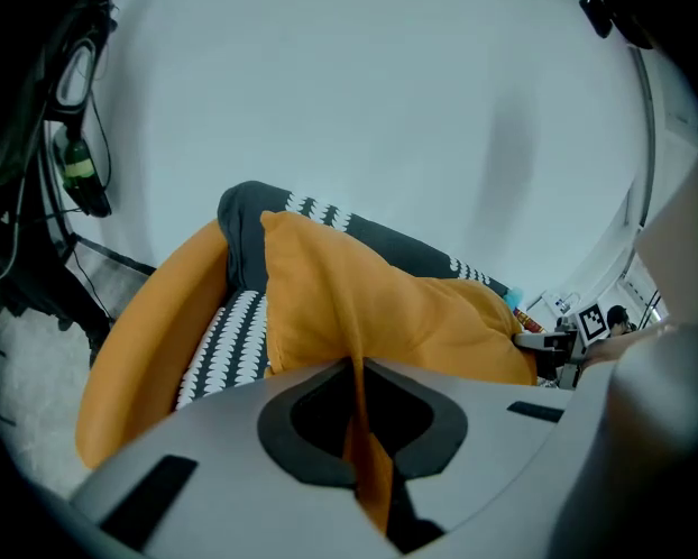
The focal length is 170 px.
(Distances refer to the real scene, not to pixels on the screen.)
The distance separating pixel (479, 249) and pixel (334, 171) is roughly 64 centimeters.
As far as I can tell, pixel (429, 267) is 57 centimeters from the camera.
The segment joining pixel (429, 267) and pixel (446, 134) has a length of 43 centimeters.
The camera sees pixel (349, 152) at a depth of 38 centimeters.
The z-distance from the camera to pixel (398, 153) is 38 centimeters.
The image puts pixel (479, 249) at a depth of 60 centimeters.
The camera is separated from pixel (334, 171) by 41 centimeters.
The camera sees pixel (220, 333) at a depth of 36 centimeters.
